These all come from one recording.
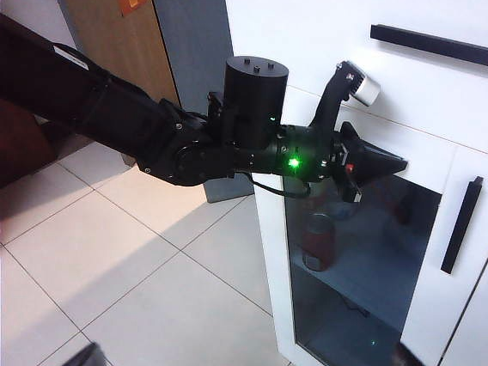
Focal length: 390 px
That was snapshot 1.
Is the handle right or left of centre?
right
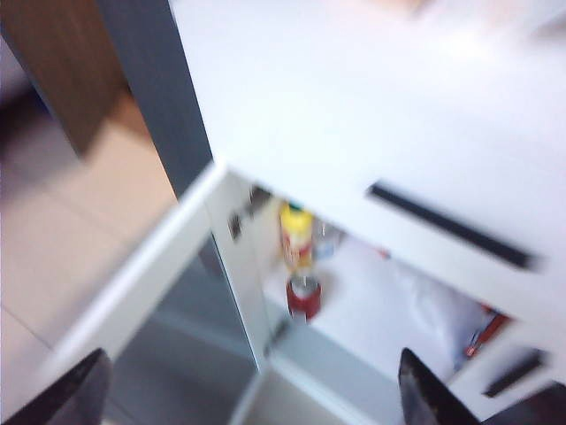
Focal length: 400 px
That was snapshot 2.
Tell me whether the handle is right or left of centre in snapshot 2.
right
